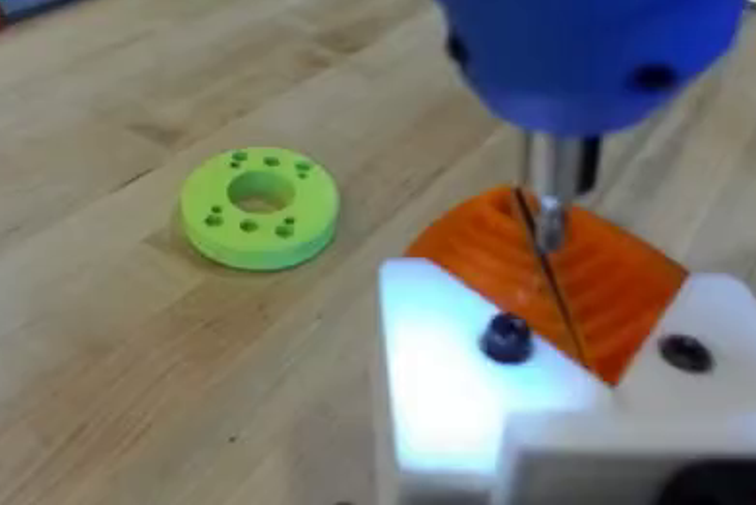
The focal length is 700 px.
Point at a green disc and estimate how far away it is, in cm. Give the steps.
Location: (260, 198)
Edge pixels: (180, 208), (337, 208)
Span in the image = 337 - 180 = 157 px
True span ~ 8.6 cm
Distance from the camera = focal length * true span / span in the image = 700 * 8.6 / 157 = 38.3 cm
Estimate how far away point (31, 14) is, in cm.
57.7
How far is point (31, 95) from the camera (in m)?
0.487
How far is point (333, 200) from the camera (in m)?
0.398
